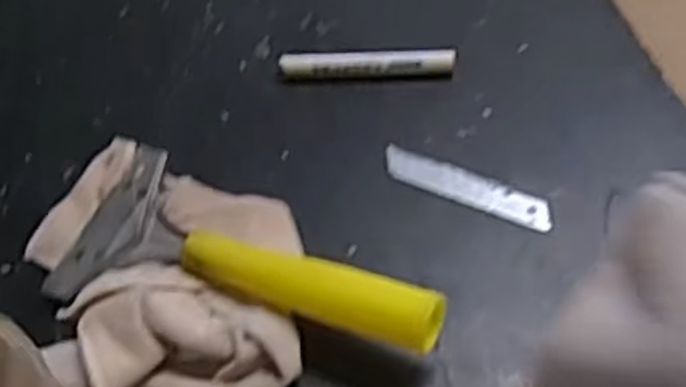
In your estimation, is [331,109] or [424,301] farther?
[331,109]

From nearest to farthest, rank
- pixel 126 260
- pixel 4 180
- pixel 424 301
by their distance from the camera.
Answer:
pixel 424 301, pixel 126 260, pixel 4 180

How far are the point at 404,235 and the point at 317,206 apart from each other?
0.053m

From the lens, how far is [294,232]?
0.514 metres

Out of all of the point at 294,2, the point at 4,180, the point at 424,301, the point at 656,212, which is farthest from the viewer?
the point at 294,2

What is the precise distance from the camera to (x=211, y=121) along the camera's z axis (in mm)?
584

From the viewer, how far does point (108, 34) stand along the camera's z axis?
0.633m

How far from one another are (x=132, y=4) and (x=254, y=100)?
131 mm

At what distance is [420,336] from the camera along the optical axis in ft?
1.414

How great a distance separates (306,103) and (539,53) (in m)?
0.151

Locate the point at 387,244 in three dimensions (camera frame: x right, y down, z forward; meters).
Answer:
(0.025, 0.029, 0.522)

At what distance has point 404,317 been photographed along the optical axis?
1.425 ft

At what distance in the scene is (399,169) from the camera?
1.796 feet

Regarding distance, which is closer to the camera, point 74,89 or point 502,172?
point 502,172

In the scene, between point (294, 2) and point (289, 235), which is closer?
point (289, 235)

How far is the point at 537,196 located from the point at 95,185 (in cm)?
25.6

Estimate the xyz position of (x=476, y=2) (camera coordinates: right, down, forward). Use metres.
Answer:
(0.089, -0.128, 0.620)

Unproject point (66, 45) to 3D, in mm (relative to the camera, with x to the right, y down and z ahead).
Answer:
(-188, -101, 629)

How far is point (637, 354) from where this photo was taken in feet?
0.960

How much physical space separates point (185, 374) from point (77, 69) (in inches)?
9.77

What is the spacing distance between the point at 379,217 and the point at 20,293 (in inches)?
8.29

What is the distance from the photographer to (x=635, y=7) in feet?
5.722

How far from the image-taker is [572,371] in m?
0.307
